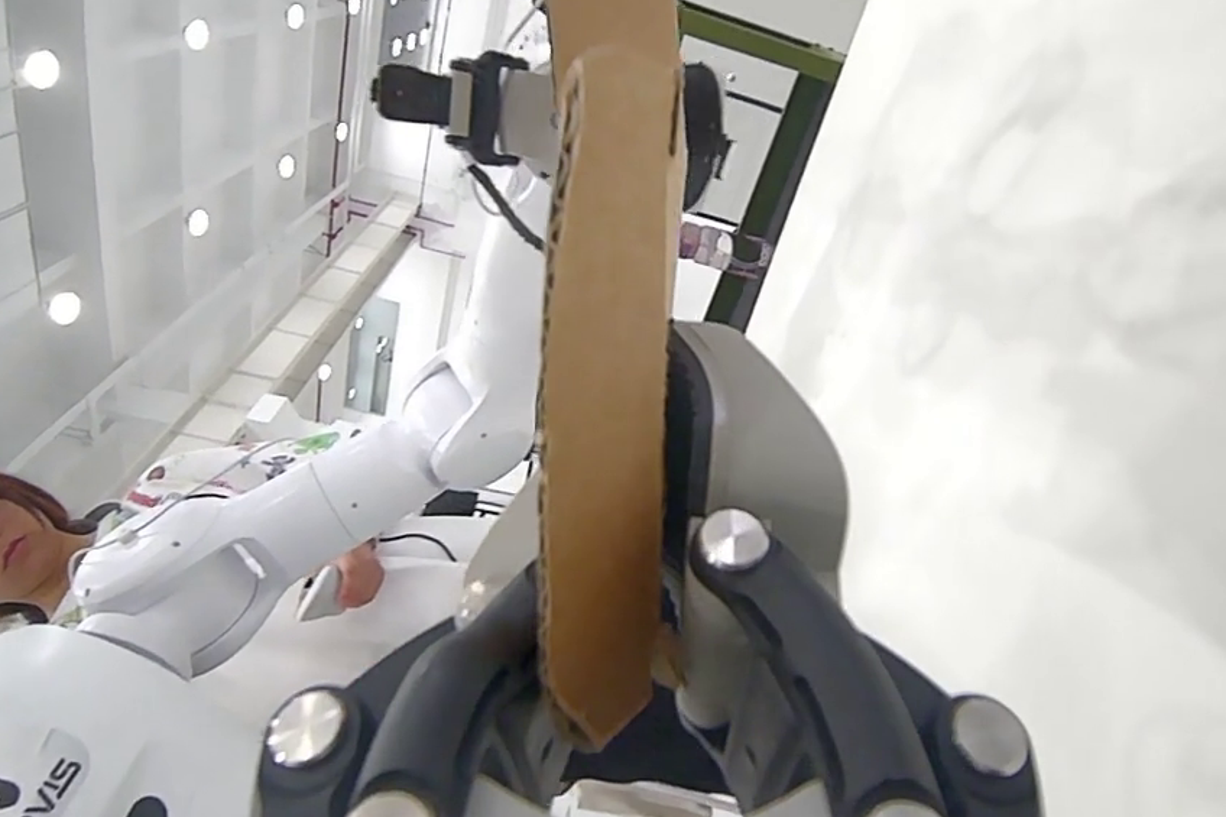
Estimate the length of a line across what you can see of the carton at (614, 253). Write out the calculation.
Actual size ≈ 1.7 cm
Edges: (546, 255), (678, 253)
Size in the image = √((678 − 546)² + (255 − 253)²) = 132 px
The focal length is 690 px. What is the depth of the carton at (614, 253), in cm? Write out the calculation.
Distance = focal length × actual size / size in the image = 690 × 1.7 / 132 = 8.9 cm
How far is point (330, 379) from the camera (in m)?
6.290
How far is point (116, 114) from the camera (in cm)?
465.6
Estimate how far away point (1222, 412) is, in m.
0.233
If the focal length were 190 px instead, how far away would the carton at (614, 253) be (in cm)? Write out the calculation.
Distance = focal length × actual size / size in the image = 190 × 1.7 / 132 = 2.4 cm
